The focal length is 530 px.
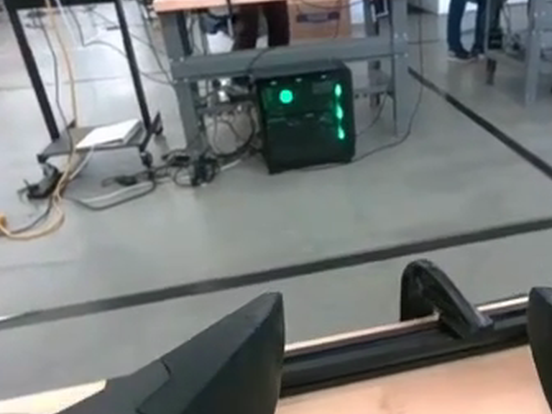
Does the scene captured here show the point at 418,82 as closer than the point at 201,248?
No

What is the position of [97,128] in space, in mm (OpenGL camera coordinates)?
(-1000, 444, -3225)

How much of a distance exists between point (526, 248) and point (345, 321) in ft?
2.426

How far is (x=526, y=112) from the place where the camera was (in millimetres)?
3004

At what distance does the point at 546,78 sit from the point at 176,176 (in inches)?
96.17

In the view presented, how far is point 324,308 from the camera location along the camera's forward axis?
171.2 cm

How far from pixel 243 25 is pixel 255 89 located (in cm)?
53.6

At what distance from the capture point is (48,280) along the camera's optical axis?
2113mm

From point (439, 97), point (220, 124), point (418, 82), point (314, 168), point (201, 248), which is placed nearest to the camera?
point (201, 248)

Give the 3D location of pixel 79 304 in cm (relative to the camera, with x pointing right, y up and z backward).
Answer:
(-66.7, -33.9, -194.1)

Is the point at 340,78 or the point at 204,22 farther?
the point at 204,22

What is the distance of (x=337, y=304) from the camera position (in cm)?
171.0

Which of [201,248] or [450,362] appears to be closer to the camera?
[450,362]

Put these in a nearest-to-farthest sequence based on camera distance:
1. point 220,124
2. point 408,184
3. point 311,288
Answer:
point 311,288 < point 408,184 < point 220,124

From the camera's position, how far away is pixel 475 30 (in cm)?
397.6

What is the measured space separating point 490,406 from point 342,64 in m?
2.424

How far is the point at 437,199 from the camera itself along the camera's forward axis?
7.305 feet

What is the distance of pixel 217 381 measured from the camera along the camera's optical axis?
71mm

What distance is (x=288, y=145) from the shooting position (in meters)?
2.684

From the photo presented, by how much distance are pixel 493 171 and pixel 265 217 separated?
1086 millimetres

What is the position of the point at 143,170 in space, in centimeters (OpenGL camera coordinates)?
(-68.5, 19.4, -295.4)

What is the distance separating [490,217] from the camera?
2.037 m

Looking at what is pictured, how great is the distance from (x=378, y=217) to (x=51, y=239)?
1.386 m
